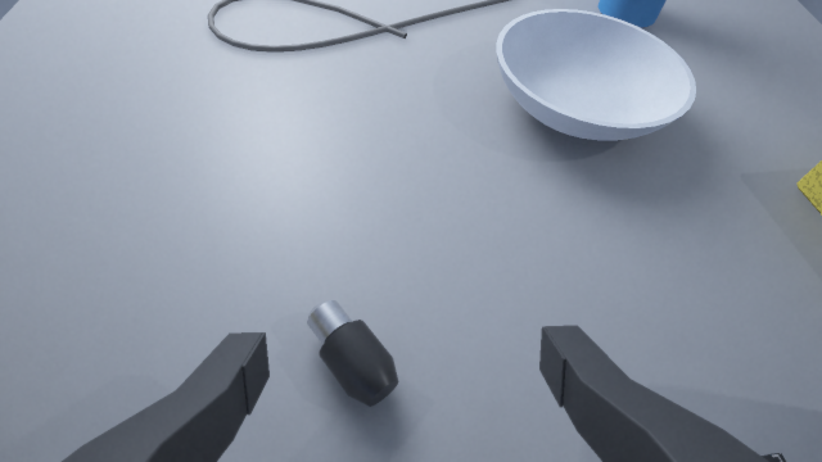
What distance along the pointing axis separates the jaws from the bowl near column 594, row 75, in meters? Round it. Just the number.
0.17

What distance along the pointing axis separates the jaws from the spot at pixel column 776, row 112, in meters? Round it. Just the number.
0.16

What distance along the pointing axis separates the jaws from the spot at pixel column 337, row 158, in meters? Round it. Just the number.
0.11

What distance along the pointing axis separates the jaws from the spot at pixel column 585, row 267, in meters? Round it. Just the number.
0.07

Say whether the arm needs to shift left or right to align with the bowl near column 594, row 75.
right

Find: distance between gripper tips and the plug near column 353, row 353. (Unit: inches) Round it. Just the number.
1

